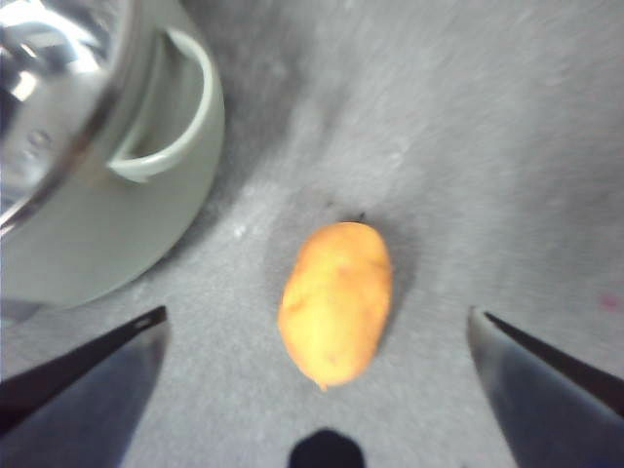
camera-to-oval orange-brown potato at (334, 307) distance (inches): 9.3
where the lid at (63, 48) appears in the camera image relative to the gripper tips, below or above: above
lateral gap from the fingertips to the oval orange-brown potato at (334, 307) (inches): 0.3 to the right
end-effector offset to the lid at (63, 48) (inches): 6.7 to the left, then 3.2 up, then 8.0 forward
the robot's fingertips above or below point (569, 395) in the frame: above
